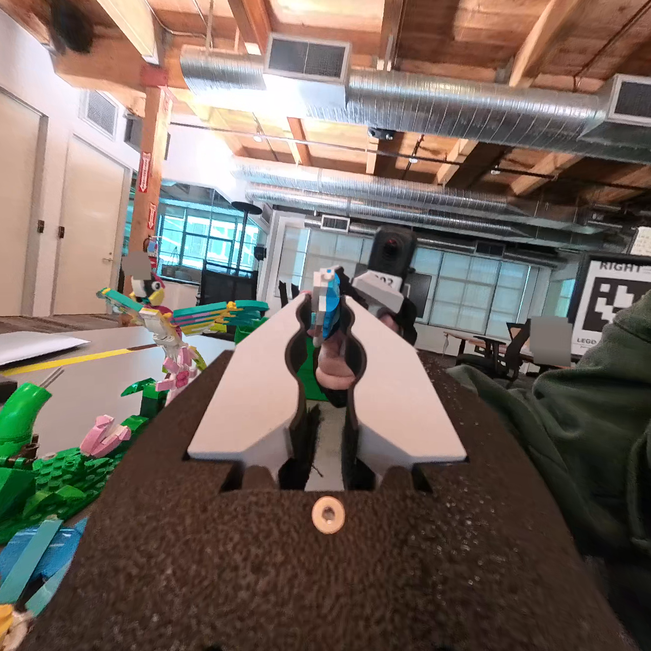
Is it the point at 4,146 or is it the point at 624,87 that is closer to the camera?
the point at 624,87

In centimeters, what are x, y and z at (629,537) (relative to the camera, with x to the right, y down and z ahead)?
(25.5, 17.8, 22.9)

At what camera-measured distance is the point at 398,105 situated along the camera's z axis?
7.664ft

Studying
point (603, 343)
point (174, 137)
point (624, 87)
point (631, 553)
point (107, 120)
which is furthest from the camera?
point (174, 137)

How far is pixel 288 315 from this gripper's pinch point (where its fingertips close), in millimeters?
43

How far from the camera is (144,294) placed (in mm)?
233

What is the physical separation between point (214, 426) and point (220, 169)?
554.8 cm

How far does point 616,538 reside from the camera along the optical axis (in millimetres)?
231

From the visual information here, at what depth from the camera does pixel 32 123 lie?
310.2 cm

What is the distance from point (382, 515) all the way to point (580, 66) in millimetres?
4248

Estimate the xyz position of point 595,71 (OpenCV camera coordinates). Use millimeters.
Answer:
(2539, -2389, 2571)

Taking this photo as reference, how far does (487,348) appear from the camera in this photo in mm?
3204

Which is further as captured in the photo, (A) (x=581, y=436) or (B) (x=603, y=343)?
(B) (x=603, y=343)

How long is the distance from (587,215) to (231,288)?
216.72 inches

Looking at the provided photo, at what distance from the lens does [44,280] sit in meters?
3.44

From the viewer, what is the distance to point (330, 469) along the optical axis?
26.3 centimetres

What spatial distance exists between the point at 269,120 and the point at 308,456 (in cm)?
520.5

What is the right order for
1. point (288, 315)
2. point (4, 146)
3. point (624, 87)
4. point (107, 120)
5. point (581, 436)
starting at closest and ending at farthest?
point (288, 315)
point (581, 436)
point (624, 87)
point (4, 146)
point (107, 120)

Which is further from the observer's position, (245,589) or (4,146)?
(4,146)

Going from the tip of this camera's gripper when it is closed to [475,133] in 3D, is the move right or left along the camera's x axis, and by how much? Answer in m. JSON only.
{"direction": "right", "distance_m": 1.364}

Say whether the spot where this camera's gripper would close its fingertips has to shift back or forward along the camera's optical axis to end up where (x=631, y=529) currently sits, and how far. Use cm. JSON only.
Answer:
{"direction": "forward", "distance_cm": 7.6}

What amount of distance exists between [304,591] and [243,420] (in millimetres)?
38

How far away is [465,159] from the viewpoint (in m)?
3.90

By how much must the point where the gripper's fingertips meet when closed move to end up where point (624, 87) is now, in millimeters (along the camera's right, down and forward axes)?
(2211, -1747, 1868)

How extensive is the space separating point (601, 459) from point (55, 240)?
505.0 centimetres

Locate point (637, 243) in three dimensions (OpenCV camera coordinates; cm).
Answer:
(255.1, -67.3, 223.5)

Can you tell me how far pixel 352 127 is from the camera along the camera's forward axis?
4029 mm
